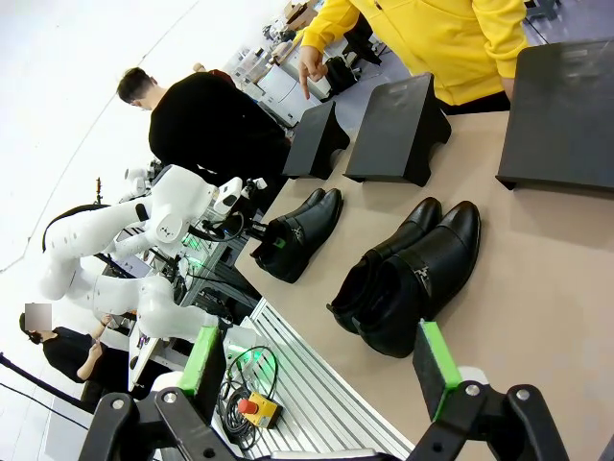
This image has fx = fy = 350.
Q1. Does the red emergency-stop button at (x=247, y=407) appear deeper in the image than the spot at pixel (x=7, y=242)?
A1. No

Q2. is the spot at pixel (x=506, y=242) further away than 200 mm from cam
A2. Yes

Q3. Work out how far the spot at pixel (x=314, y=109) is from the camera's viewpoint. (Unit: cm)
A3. 110.2 cm from the camera.

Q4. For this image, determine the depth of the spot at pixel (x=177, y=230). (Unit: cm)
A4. Depth: 72.2 cm.

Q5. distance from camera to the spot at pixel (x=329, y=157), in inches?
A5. 40.3 in, roughly.

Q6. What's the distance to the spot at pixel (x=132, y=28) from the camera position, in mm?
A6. Estimated at 3492 mm.

